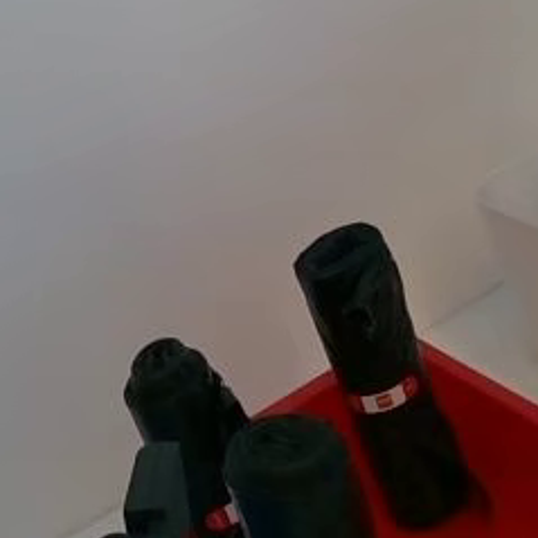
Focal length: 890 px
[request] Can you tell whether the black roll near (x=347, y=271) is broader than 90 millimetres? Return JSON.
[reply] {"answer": false}
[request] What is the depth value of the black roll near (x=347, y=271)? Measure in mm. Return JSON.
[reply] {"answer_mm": 392}
